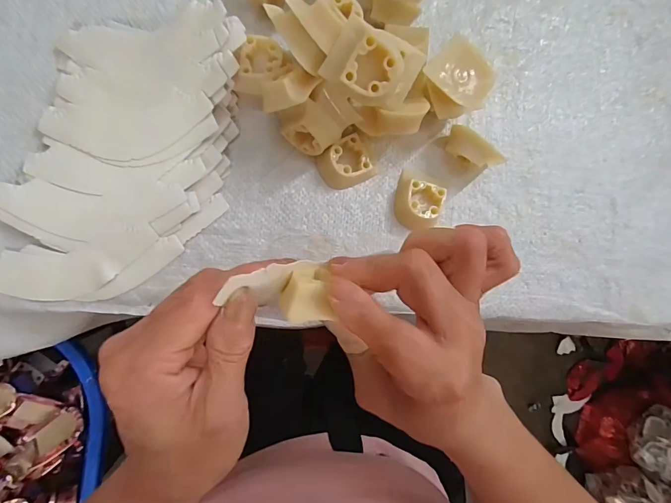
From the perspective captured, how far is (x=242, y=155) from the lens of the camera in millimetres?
293

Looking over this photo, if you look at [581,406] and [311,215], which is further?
[581,406]

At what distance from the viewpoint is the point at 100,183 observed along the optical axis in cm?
26.5

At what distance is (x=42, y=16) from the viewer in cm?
27.6

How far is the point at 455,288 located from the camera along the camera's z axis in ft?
0.56

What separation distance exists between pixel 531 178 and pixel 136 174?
314mm

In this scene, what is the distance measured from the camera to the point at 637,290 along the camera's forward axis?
0.33 metres

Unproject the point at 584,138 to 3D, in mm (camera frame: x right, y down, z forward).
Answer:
(220, -100, 336)

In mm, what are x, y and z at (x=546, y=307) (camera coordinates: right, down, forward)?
(176, 47, 318)

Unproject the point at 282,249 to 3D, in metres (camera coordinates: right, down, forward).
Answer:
(-0.040, -0.002, 0.289)

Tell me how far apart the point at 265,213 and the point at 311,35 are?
0.407ft

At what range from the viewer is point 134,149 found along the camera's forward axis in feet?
0.89

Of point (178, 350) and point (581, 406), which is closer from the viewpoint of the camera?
point (178, 350)

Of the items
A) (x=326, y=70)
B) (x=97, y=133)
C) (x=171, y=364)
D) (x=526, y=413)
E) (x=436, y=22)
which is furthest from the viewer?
(x=526, y=413)

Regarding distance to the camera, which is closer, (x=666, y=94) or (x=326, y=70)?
(x=326, y=70)

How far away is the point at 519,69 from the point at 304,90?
0.21 m

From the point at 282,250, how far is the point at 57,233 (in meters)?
0.15

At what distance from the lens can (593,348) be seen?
109.3 centimetres

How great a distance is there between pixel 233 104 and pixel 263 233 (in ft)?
0.34

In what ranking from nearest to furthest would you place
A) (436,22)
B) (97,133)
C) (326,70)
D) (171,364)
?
(171,364) → (326,70) → (97,133) → (436,22)

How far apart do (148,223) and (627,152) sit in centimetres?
40.5

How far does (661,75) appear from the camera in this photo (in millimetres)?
351

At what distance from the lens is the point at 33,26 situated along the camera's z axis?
27.6 centimetres
